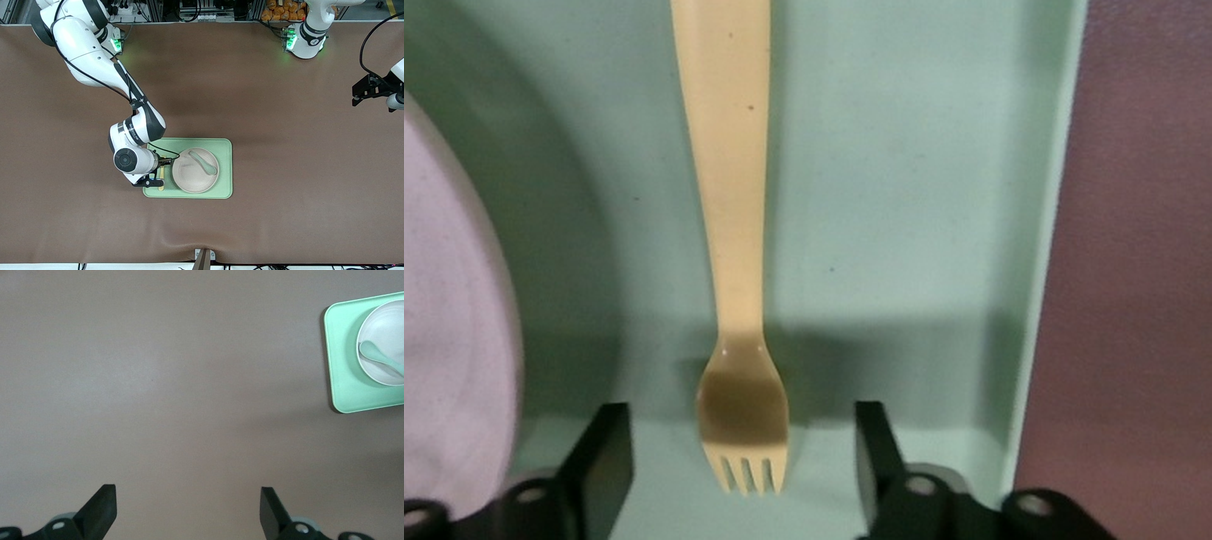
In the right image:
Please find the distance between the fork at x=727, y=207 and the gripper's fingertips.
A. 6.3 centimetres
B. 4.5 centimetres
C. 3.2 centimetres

A

